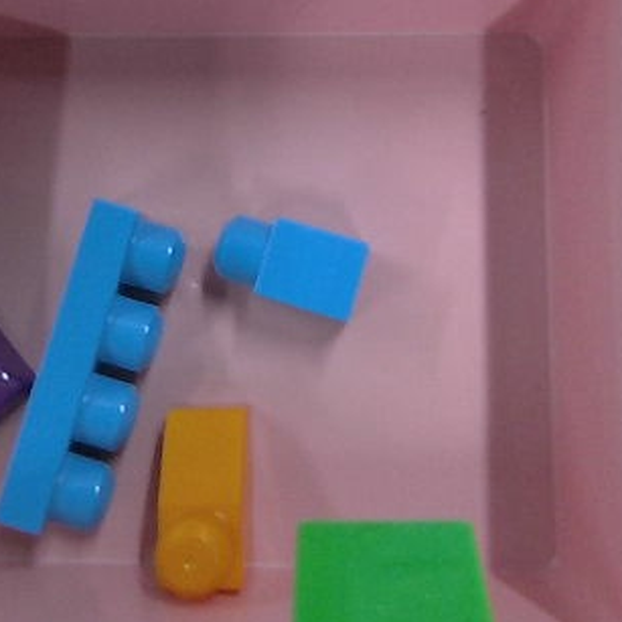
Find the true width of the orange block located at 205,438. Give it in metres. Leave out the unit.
0.032
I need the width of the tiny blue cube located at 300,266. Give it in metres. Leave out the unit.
0.031
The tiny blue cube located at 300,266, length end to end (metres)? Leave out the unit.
0.058
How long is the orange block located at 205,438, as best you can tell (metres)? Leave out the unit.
0.070
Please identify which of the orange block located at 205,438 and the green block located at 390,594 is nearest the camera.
green block
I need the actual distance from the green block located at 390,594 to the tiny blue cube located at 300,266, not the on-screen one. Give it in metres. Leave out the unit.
0.223
